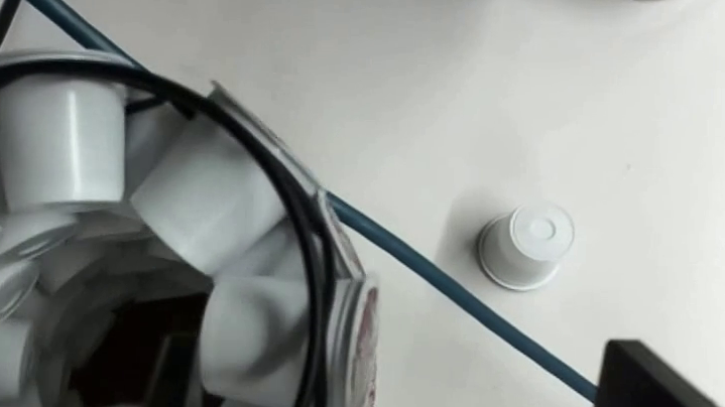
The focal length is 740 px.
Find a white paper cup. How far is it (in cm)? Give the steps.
Location: (57, 114)
Edge pixels: (56, 75), (60, 206)
Span in the image = √((60 - 56)² + (206 - 75)²) = 131 px
Real span ≈ 3.8 cm
Distance = focal length × real span / span in the image = 740 × 3.8 / 131 = 21.5 cm
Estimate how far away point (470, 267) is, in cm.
46.4
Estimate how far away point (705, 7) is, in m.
0.50
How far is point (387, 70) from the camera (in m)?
0.50
